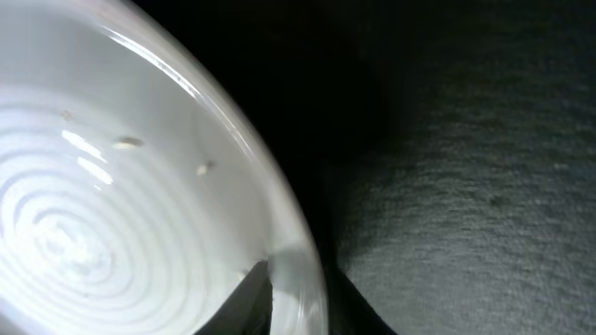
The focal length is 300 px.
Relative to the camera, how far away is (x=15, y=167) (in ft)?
0.333

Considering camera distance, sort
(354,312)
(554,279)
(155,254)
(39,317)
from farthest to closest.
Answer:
1. (39,317)
2. (155,254)
3. (554,279)
4. (354,312)

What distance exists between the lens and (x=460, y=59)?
66 mm

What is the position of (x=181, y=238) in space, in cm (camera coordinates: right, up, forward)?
(-3.7, -2.4, 9.8)

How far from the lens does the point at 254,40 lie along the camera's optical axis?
73mm

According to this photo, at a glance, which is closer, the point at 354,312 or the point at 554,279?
the point at 354,312

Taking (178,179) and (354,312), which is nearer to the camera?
(354,312)

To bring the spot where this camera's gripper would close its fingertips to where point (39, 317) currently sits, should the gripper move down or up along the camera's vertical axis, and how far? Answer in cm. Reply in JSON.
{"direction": "down", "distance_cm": 3.3}

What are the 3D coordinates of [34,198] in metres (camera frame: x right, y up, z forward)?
(-0.092, -0.011, 0.106)

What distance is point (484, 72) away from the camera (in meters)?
0.067

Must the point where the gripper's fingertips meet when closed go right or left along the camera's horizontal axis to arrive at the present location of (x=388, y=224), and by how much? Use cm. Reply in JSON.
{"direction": "right", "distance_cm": 2.7}

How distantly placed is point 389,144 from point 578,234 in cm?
5.4

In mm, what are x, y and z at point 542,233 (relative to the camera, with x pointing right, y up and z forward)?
(65, -17, 78)

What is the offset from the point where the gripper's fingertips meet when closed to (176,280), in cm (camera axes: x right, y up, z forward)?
(-4.2, -0.5, 1.1)

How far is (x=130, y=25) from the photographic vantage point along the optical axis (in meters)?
0.075

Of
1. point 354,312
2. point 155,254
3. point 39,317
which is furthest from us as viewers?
point 39,317

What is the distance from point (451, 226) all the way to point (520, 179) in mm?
20

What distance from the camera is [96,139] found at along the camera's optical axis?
0.090 metres

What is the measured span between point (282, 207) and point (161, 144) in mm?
39

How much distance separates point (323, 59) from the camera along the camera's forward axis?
7.2 centimetres

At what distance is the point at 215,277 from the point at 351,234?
4.8 cm

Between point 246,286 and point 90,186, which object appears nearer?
point 246,286

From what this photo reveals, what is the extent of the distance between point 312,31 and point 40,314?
166mm

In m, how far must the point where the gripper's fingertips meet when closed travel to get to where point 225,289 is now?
0.025

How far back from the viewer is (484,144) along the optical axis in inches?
2.85

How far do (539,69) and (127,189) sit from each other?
0.114 meters

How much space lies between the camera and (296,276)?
92 mm
